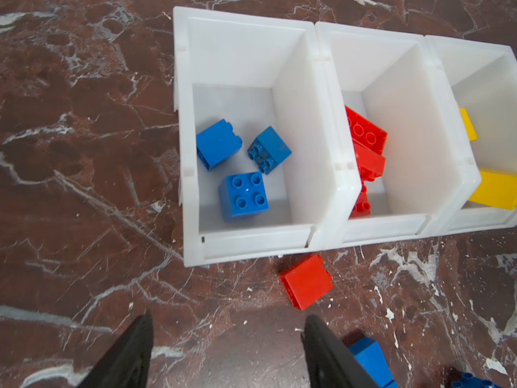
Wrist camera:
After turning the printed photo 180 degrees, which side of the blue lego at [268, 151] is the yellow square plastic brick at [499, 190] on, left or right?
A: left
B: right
A: left
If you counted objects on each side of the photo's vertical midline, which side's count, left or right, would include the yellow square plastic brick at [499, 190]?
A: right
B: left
A: right
